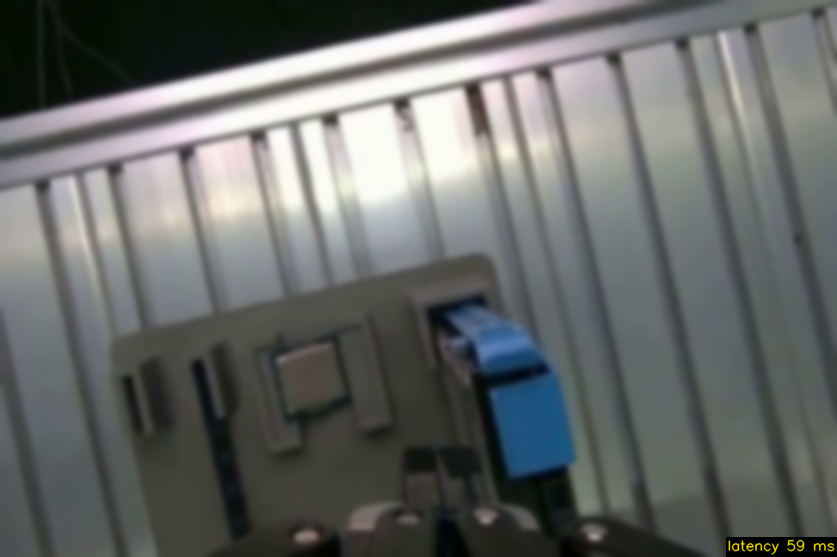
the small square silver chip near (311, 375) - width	3.2 centimeters.
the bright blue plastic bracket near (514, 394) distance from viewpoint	17.6 centimeters.
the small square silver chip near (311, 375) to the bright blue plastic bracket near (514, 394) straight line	16.1 centimeters.
